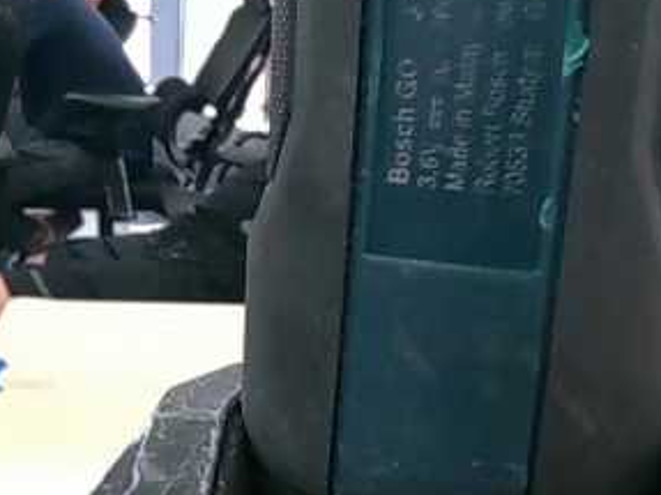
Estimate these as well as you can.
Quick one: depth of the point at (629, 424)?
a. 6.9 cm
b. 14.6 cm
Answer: a.
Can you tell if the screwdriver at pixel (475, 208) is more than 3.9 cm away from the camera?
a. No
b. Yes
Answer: b.
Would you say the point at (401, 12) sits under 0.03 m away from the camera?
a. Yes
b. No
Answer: b.
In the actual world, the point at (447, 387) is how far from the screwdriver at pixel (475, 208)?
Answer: 1.3 cm
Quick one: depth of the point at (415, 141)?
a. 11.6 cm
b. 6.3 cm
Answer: b.
